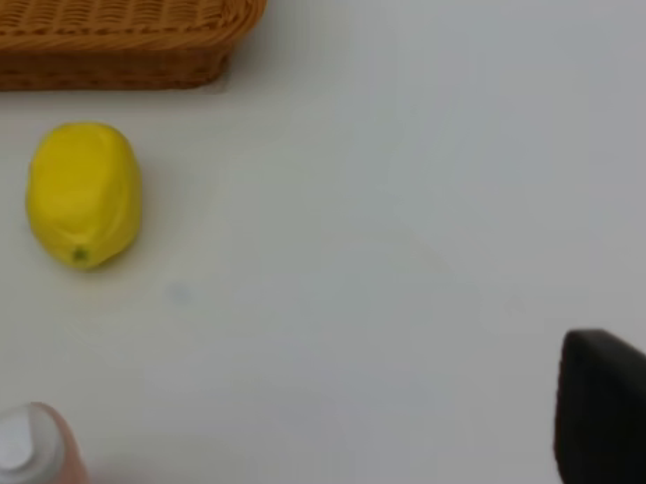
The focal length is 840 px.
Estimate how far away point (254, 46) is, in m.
0.560
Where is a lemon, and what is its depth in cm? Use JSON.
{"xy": [84, 188], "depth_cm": 42.4}
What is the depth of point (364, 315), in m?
0.422
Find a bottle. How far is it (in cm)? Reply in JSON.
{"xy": [34, 460], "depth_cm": 27.5}
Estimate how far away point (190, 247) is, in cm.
45.6
